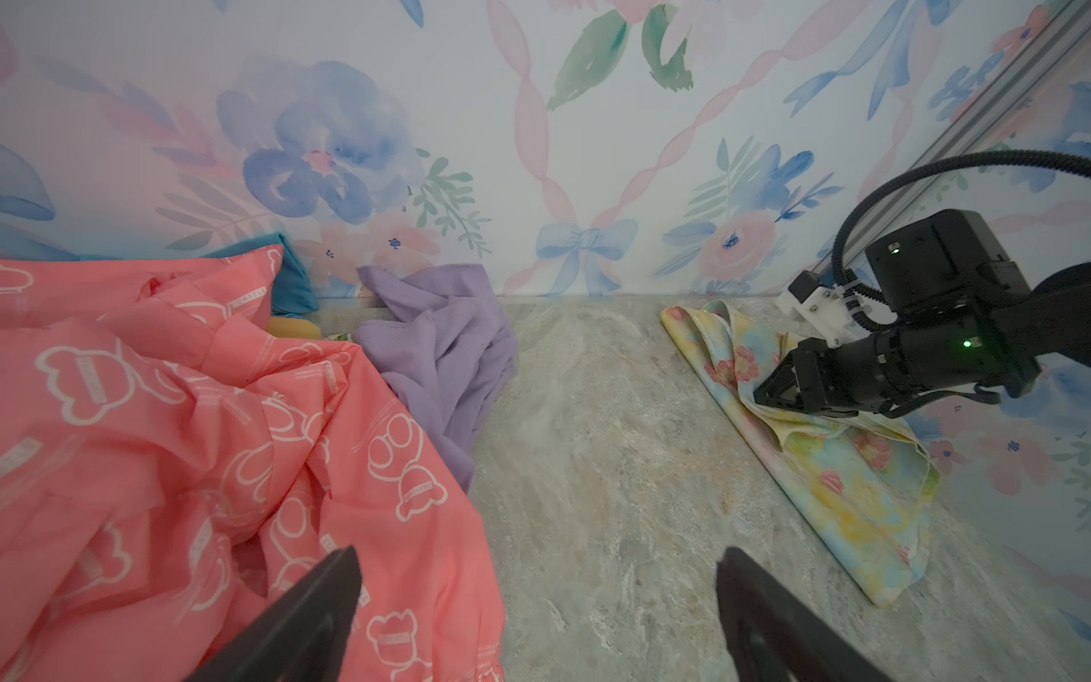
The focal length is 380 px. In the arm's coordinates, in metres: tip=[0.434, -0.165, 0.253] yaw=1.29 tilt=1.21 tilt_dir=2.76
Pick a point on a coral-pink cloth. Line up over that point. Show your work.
Coral-pink cloth: pixel (210, 450)
Where the gripper would land: (459, 656)
Offset right in the picture ≈ -0.144 m
Offset up in the picture ≈ 0.074 m
Picture right, in the arm's axes = (cos(yaw), sin(yaw)) = (cos(1.29), sin(1.29)) = (0.277, 0.961)
Picture up, in the arm's axes = (-sin(yaw), cos(yaw)) = (-0.961, 0.277)
Move = offset right · picture right + offset up · picture up = -0.144 · (0.277, 0.961) + 0.074 · (-0.961, 0.277) = (-0.111, -0.118) m
Goal = tip + move = (0.434, -0.165) + (-0.111, -0.118) = (0.323, -0.283) m
Distance to move = √((-0.111)² + (-0.118)²) = 0.162 m
Lined up before moving (within 0.02 m)? 0.162 ≥ 0.02, so no
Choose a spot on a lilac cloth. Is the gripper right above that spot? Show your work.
Lilac cloth: pixel (452, 391)
Where the gripper would land: (459, 656)
Offset right in the picture ≈ -0.027 m
Offset up in the picture ≈ 0.159 m
Picture right, in the arm's axes = (cos(yaw), sin(yaw)) = (cos(1.29), sin(1.29)) = (0.277, 0.961)
Picture up, in the arm's axes = (-sin(yaw), cos(yaw)) = (-0.961, 0.277)
Move = offset right · picture right + offset up · picture up = -0.027 · (0.277, 0.961) + 0.159 · (-0.961, 0.277) = (-0.160, 0.018) m
Goal = tip + move = (0.434, -0.165) + (-0.160, 0.018) = (0.274, -0.147) m
Distance to move = √((-0.160)² + 0.018²) = 0.161 m
Lined up (within 0.02 m)? 0.161 ≥ 0.02, so no
